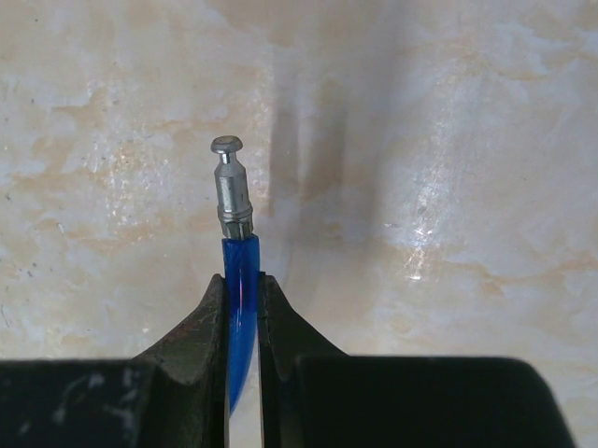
camera depth of pixel column 364, row 289: 171 mm.
range pixel column 49, row 154 to pixel column 505, row 119: 182 mm.
d(pixel column 267, row 178, pixel column 364, row 289): 61 mm.
Distance (pixel column 324, row 40, pixel column 439, row 251): 88 mm.
pixel column 505, row 119 depth estimate: 138 mm.
